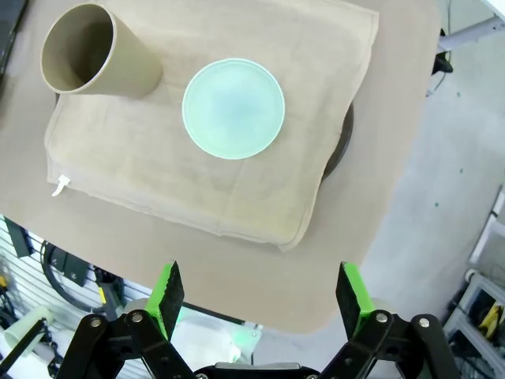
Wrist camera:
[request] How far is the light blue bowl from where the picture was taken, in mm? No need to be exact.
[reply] 336 millimeters.
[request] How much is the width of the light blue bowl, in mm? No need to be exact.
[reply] Something like 114 millimeters.
